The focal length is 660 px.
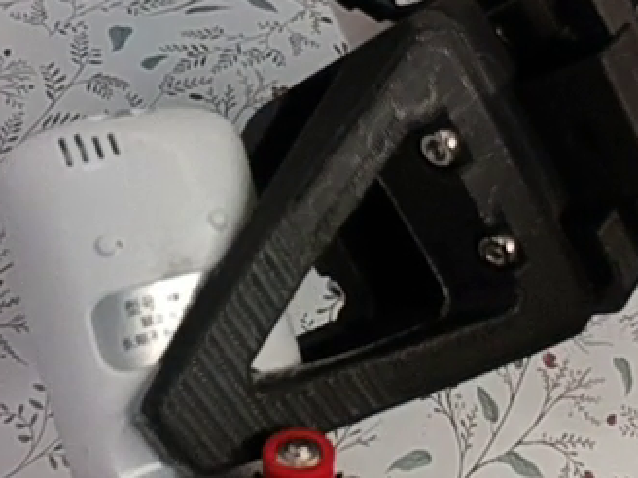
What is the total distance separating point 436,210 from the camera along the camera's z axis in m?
0.115

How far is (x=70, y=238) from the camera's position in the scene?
9.5 centimetres

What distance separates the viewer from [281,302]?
0.099m

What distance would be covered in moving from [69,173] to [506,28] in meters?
0.082

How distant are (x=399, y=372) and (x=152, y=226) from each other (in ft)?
0.150

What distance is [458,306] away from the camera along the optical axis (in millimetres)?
122

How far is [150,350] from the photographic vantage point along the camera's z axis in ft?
0.316

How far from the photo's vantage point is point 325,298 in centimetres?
39.0

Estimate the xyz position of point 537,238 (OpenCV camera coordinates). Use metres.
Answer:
(0.039, 0.000, 0.114)

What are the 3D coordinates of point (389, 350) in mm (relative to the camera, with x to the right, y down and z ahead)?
(12, 18, 107)

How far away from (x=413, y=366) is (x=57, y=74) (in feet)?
1.366

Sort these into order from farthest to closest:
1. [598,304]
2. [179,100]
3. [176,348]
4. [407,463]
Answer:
[179,100] > [407,463] > [598,304] > [176,348]

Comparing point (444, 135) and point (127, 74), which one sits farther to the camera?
point (127, 74)

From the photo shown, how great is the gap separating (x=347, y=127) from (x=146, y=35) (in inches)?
16.95

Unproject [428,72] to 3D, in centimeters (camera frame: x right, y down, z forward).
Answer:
(1.8, -2.7, 10.6)

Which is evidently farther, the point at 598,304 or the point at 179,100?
the point at 179,100

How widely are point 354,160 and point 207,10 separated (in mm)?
463

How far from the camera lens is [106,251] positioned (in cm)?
9.6

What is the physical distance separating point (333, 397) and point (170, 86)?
39.8cm

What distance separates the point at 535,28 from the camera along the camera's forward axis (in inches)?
4.45

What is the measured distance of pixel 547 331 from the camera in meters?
0.116

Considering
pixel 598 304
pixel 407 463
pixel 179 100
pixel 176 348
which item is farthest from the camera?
pixel 179 100

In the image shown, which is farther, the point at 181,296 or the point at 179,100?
the point at 179,100
